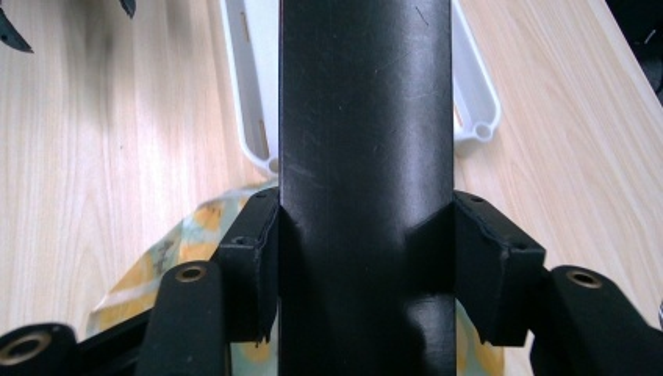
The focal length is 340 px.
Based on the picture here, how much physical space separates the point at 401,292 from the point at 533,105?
0.313 m

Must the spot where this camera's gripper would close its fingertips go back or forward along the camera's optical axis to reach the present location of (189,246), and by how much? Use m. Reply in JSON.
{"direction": "forward", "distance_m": 0.099}

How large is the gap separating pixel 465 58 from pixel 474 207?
10.40 inches

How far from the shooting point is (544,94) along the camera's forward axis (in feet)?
1.084

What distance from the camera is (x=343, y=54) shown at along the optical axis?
0.093 m

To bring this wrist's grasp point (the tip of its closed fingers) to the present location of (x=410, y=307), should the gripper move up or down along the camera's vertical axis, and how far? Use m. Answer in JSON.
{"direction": "down", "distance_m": 0.025}

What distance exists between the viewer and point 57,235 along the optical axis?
24.5 cm

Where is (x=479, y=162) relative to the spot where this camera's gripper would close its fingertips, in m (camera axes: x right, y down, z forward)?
(0.122, -0.029, 0.187)

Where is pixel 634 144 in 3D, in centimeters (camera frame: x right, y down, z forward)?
(29.0, -4.1, 32.3)

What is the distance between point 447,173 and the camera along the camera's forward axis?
0.093 metres

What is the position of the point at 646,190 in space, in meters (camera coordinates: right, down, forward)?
(0.289, 0.002, 0.309)

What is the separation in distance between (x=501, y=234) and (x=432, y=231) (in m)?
0.020

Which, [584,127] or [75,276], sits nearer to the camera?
[75,276]

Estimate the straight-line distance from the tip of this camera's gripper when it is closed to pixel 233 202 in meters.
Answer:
0.122

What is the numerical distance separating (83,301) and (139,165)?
0.342 feet

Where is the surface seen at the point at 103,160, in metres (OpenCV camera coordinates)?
(-0.179, -0.021, 0.266)

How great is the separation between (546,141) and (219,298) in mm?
342

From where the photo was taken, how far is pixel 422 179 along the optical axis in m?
0.092

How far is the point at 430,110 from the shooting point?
9.3 centimetres

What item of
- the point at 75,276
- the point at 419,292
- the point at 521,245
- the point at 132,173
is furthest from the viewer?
the point at 132,173

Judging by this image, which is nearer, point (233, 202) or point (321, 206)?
point (321, 206)

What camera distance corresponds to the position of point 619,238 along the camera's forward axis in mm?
291

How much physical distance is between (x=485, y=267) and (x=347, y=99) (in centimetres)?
5.4

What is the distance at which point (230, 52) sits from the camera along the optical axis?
0.890 ft

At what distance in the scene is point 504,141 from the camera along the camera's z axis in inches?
12.16

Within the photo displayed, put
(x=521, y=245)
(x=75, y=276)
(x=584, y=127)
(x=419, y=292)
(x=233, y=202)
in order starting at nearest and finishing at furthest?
1. (x=521, y=245)
2. (x=419, y=292)
3. (x=233, y=202)
4. (x=75, y=276)
5. (x=584, y=127)

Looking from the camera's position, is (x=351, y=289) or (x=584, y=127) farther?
(x=584, y=127)
